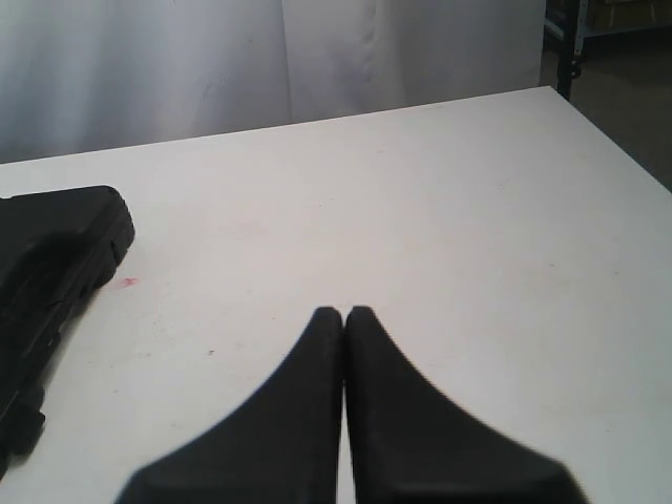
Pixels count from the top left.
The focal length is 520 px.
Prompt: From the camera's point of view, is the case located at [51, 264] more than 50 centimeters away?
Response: No

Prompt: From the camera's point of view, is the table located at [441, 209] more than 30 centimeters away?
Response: Yes

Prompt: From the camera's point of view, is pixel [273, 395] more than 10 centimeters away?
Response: No

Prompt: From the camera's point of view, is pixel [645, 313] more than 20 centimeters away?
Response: Yes

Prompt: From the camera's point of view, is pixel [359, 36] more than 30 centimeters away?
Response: Yes

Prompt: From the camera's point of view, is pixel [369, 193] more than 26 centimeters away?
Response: Yes

